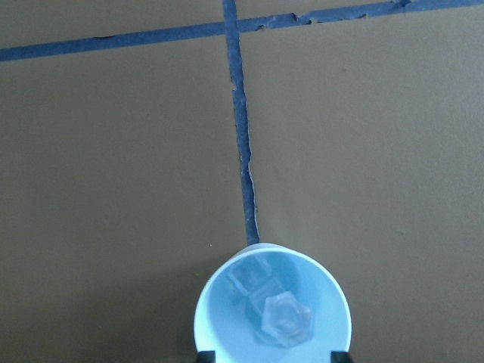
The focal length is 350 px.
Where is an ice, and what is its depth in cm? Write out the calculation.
Pixel: (286, 318)
Edge pixels: (286, 291), (286, 346)
Size in the image = 346 - 291 = 55 px
Physical size ≈ 3.5 cm
Depth = focal length × physical size / size in the image = 350 × 3.5 / 55 = 22.3 cm
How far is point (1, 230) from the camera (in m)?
0.26
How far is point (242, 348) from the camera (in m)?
0.23
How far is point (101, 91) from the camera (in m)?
0.26
